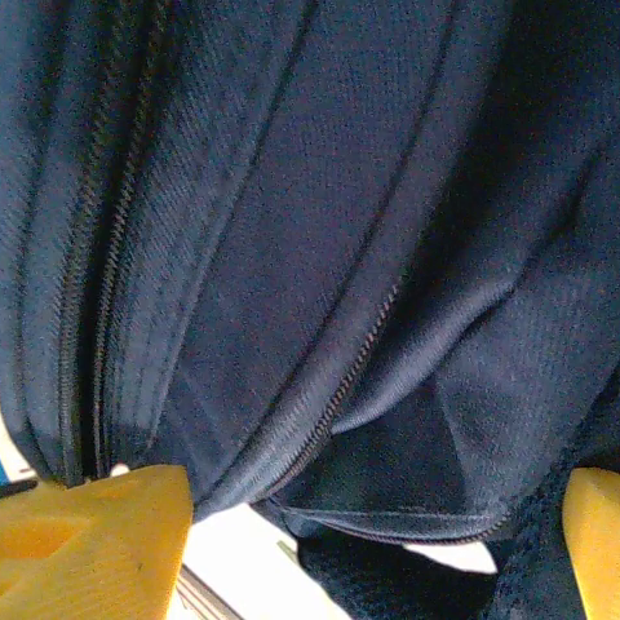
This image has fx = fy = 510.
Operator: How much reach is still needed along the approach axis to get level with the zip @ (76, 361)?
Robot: That'd be 7 millimetres.
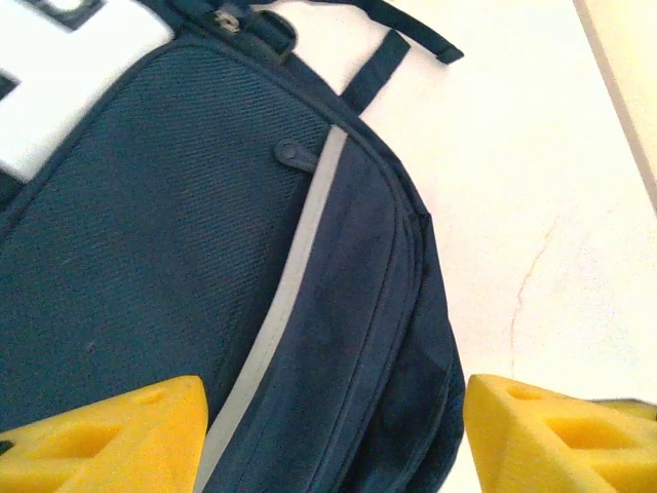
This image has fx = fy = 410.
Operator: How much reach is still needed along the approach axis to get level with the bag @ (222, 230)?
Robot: That'd be 99 millimetres.
